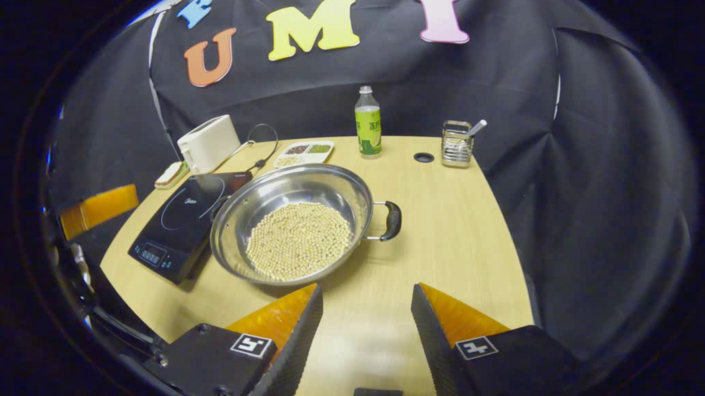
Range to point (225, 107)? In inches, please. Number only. 31.0
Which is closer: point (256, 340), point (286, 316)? point (256, 340)
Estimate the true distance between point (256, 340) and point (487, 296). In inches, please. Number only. 11.4
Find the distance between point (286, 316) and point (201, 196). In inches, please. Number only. 19.6
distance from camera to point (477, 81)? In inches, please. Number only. 22.6
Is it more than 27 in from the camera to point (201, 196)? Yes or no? No
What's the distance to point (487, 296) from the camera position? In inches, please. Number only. 9.1
